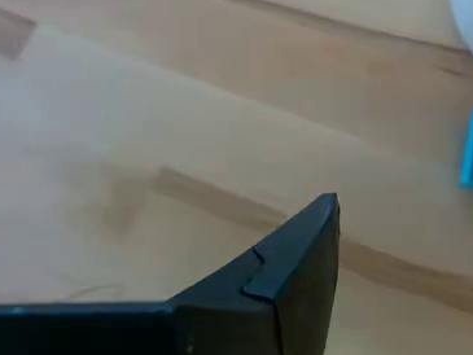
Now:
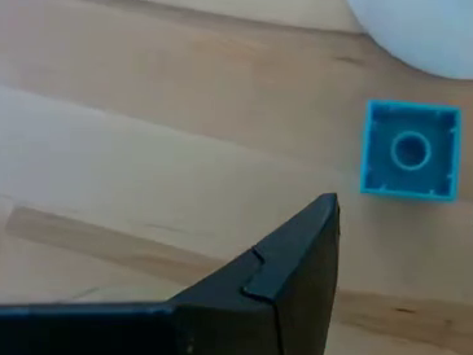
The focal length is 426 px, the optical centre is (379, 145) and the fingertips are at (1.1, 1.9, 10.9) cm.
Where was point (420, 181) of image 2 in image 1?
out of view
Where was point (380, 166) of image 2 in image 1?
out of view
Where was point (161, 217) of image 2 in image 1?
[280, 189]
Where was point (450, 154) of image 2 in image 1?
out of view
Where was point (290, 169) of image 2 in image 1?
[398, 160]
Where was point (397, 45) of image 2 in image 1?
out of view
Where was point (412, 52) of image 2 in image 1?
out of view
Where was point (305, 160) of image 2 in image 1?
[413, 155]
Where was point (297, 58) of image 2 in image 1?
[407, 66]
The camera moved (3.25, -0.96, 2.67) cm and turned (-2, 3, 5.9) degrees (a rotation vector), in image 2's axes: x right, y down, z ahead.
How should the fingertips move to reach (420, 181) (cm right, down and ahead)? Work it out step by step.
Match in image 1: out of view, so can't triangulate
Depth ≈ 14.3 cm
Right of the camera = (x − centre x) × depth / focal length = (420 − 379) × 14.3 / 426 = 1.4 cm
Down from the camera = (y − centre y) × depth / focal length = (181 − 145) × 14.3 / 426 = 1.2 cm
Offset = (right, down, depth) − fingertips = (1.4, 1.2, 14.3) − (1.1, 1.9, 10.9) = (0.3, -0.7, 3.4) cm
Between the fingers? no
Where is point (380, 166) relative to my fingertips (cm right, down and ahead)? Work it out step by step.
Match in image 1: out of view, so can't triangulate
Depth ≈ 14.4 cm
Right of the camera = (x − centre x) × depth / focal length = (380 − 379) × 14.4 / 426 = 0.0 cm
Down from the camera = (y − centre y) × depth / focal length = (166 − 145) × 14.4 / 426 = 0.7 cm
Offset = (right, down, depth) − fingertips = (0.0, 0.7, 14.4) − (1.1, 1.9, 10.9) = (-1.1, -1.2, 3.5) cm
Between the fingers? no
